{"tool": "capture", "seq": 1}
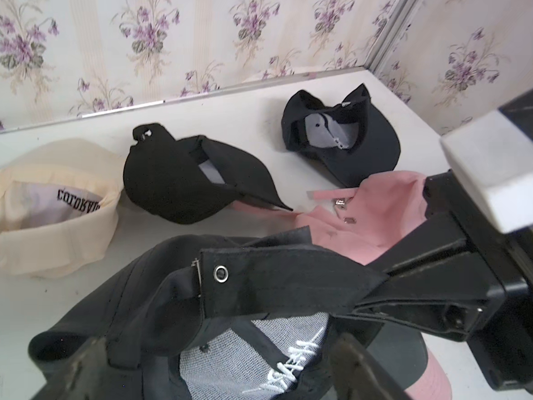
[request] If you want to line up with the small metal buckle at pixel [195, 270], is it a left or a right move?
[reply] Left.
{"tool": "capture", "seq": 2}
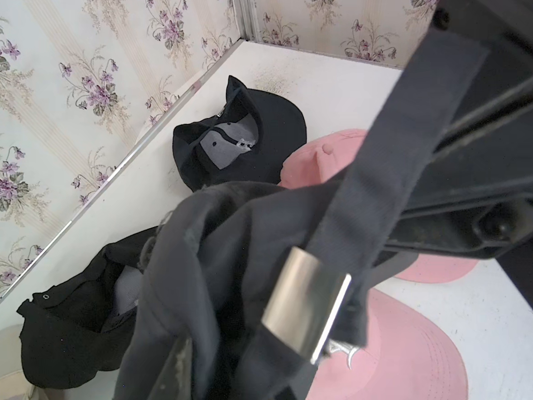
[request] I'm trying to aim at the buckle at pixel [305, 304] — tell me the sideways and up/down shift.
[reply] 0.020 m to the right, 0.029 m up.
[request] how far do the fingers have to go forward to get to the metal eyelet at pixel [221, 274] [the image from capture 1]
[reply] 0.052 m.
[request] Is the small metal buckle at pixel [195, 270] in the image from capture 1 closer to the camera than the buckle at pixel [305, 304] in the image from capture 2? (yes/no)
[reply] No.
